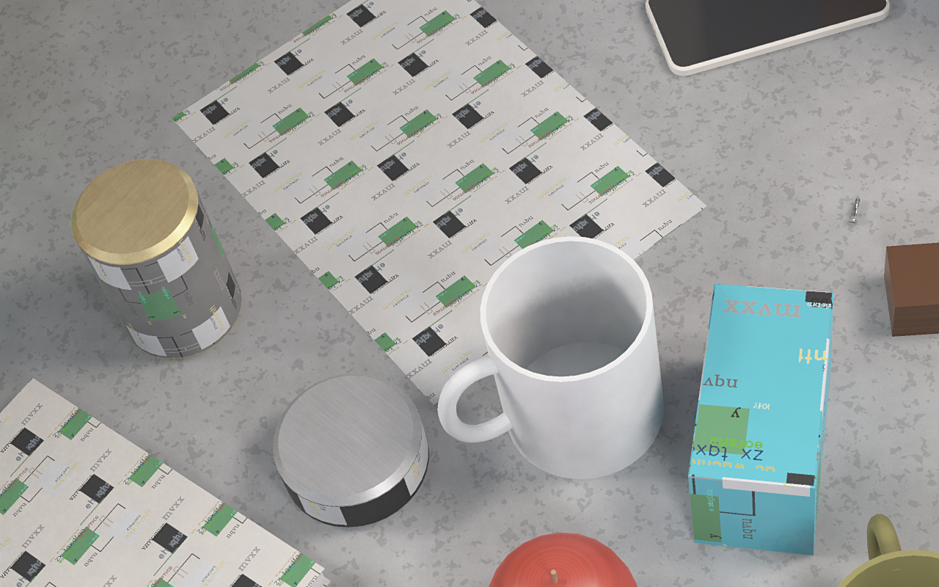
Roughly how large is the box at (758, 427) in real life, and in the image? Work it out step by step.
Physical size ~ 14.1 cm
Edge pixels: (747, 548), (772, 287)
Size in pixels = sqrt((772 - 747)**2 + (548 - 287)**2) = 262 px
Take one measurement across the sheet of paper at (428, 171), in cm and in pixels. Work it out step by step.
Physical size ~ 21.1 cm
Edge pixels: (315, 275), (546, 64)
Size in pixels = sqrt((546 - 315)**2 + (275 - 64)**2) = 313 px
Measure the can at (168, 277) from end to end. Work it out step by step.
Physical size ~ 12.5 cm
Edge pixels: (113, 167), (204, 350)
Size in pixels = sqrt((204 - 113)**2 + (350 - 167)**2) = 204 px
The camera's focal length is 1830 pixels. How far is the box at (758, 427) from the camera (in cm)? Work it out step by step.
Distance from the camera = focal length * physical size / size in pixels = 1830 * 14.1 / 262 = 98.5 cm
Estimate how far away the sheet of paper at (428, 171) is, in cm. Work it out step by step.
Distance from the camera = focal length * physical size / size in pixels = 1830 * 21.1 / 313 = 123.4 cm
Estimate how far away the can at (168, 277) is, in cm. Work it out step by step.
Distance from the camera = focal length * physical size / size in pixels = 1830 * 12.5 / 204 = 112.1 cm
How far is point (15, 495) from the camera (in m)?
1.056
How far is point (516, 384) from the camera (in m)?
0.963
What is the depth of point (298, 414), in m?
1.038
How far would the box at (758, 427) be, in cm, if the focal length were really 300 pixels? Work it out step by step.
Distance from the camera = focal length * physical size / size in pixels = 300 * 14.1 / 262 = 16.1 cm
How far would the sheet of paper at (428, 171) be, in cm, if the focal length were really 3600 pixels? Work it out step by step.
Distance from the camera = focal length * physical size / size in pixels = 3600 * 21.1 / 313 = 242.7 cm
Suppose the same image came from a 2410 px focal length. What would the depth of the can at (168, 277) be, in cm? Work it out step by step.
Distance from the camera = focal length * physical size / size in pixels = 2410 * 12.5 / 204 = 147.7 cm
